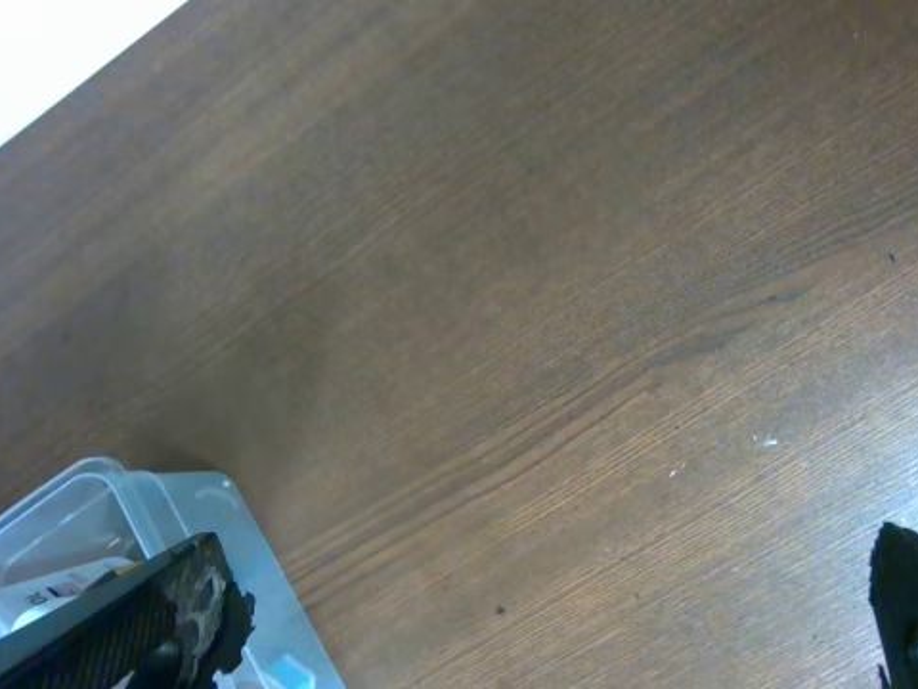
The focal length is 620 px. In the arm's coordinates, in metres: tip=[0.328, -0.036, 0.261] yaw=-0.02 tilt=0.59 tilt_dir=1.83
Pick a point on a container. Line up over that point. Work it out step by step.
Container: pixel (108, 510)
Where the gripper would land: (612, 467)
Offset right in the image ≈ -0.262 m
Offset up in the image ≈ -0.023 m
Image right, in the arm's axes = (cos(yaw), sin(yaw)) = (cos(-0.02), sin(-0.02)) = (1.000, -0.020)
Image up, in the arm's axes = (-sin(yaw), cos(yaw)) = (0.020, 1.000)
Move = offset right × image right + offset up × image up = -0.262 × (1.000, -0.020) + (-0.023) × (0.020, 1.000) = (-0.262, -0.018) m
New position = tip + move = (0.328, -0.036) + (-0.262, -0.018) = (0.066, -0.054) m
Length of the move = √((-0.262)² + (-0.018)²) = 0.263 m
Lined up before the move (within 0.02 m)? 0.263 ≥ 0.02, so no
